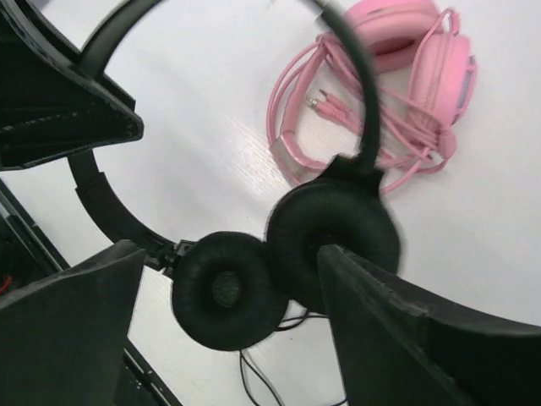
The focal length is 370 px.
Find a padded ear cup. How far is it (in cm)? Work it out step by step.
Position in the image: (229, 304)
Edge pixels: (200, 239), (248, 346)
Size in pixels = sqrt((248 - 200)^2 + (346 - 239)^2) = 117 px
True size ≈ 6.5 cm
Distance = focal length * true size / size in pixels = 370 * 6.5 / 117 = 20.6 cm
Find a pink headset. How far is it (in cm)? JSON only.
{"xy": [406, 37], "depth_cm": 34.7}
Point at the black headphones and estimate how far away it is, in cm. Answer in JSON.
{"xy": [237, 274], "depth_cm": 20.6}
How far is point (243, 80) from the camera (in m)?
0.455
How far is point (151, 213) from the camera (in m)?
0.455
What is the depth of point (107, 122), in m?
0.195
